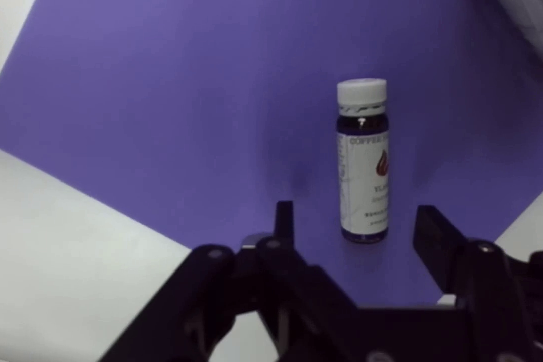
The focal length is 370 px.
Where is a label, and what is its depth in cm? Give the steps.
Pixel: (361, 200)
Edge pixels: (340, 184), (388, 182)
Size in pixels = √((388 − 340)² + (184 − 182)²) = 48 px
True size ≈ 2.3 cm
Depth = focal length × true size / size in pixels = 370 × 2.3 / 48 = 17.7 cm
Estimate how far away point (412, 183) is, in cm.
20.1
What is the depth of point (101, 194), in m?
0.182
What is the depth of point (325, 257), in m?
0.211
